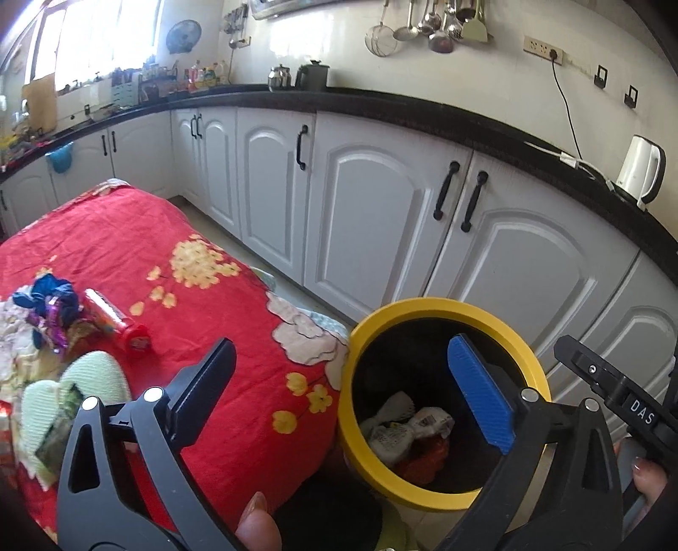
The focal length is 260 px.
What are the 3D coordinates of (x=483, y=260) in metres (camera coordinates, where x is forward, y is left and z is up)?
(0.473, -0.294, 0.019)

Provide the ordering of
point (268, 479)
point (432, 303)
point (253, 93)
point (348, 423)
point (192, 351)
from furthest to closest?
point (253, 93) → point (432, 303) → point (348, 423) → point (192, 351) → point (268, 479)

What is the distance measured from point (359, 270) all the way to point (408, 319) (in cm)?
39.4

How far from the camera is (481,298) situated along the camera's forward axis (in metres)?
0.51

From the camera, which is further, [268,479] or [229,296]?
[229,296]

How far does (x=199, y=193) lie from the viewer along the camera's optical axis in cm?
124.5

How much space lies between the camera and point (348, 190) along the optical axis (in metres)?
0.62

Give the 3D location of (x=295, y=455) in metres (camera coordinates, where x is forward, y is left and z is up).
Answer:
(0.148, 0.030, -0.130)

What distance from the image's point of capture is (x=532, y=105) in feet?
1.93

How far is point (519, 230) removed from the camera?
396 mm

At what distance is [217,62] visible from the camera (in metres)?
1.35

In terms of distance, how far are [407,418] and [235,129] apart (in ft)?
3.33

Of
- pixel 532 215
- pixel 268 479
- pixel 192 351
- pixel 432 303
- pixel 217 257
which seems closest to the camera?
pixel 268 479

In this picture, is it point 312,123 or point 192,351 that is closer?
point 192,351

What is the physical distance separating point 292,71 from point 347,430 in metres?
1.38

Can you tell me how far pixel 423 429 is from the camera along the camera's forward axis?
1.195 feet

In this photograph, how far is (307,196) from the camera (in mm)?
721

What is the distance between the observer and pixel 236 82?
1.41m

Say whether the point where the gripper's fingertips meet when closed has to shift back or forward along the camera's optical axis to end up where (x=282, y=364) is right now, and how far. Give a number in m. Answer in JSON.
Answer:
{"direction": "forward", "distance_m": 0.052}

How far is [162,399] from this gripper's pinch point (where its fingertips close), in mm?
89

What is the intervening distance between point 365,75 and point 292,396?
1257 mm

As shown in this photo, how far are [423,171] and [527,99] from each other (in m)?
0.66

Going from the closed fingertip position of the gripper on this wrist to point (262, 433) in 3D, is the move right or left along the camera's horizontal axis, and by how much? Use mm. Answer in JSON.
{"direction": "left", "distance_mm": 49}

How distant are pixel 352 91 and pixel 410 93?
0.29 metres

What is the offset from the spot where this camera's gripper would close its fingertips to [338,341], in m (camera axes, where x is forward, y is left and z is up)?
(0.098, 0.000, -0.029)

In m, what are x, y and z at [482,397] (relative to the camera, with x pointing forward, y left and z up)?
(0.075, -0.051, -0.046)

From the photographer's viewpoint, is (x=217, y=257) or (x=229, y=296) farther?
(x=217, y=257)
